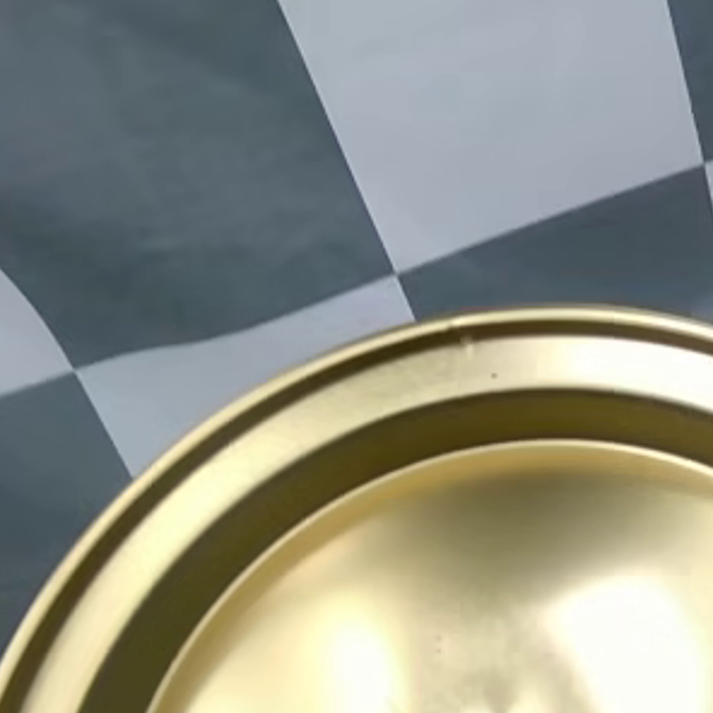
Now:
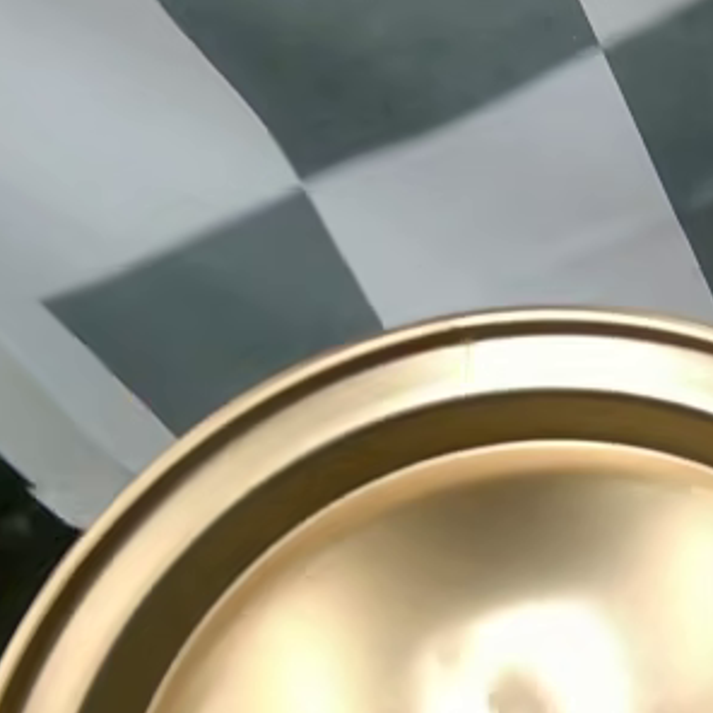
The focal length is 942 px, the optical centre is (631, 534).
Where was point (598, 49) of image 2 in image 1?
[393, 275]
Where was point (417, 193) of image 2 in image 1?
[203, 391]
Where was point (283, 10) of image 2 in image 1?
[72, 212]
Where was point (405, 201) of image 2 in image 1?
[189, 397]
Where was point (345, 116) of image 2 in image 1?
[131, 315]
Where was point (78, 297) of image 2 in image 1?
out of view
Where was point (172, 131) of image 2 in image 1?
out of view
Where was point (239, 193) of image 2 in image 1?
[5, 379]
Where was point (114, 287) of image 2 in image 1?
out of view
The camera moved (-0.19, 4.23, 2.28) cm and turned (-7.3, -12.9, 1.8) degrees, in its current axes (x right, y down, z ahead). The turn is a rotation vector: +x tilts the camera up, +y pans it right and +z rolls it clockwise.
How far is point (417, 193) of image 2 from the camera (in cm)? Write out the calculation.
Match in image 1: (203, 391)
Lens distortion: small
With the camera's turn undone = (203, 391) rotated by (7.3, 12.9, -1.8) degrees = (426, 290)
Shift in y = 290 - 193 = 97 px
Pixels from centre = 290 - 534 = -244 px
Depth = (focal length · move down - pixels from centre · move ahead) / shift = (942 · 4.23 - (-244) · 2.28) / 97 = (3984.66 - (-556.32)) / 97 = 4540.98 / 97 = 46.8 cm
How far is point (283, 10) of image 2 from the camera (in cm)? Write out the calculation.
Match in image 1: (72, 212)
Lens distortion: too large to triangulate
Depth ≈ 40.8 cm
